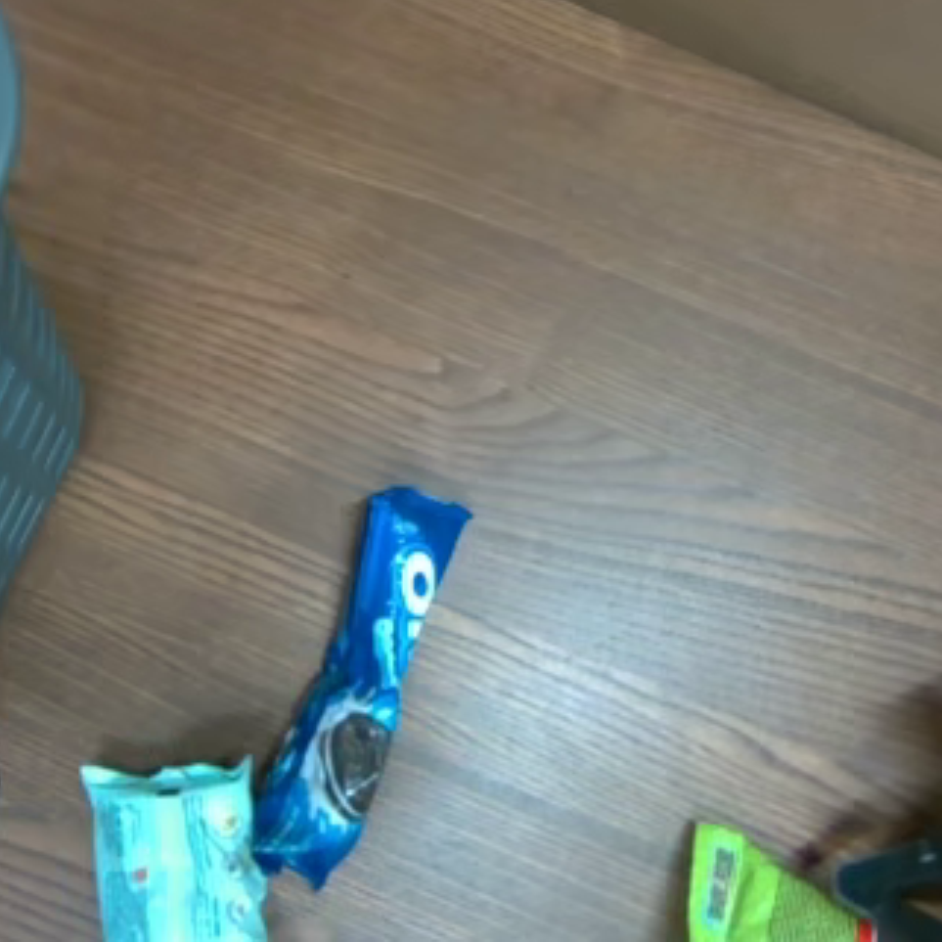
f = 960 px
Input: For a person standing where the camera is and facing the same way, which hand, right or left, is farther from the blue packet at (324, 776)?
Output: right
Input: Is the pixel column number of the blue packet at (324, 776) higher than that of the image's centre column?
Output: no
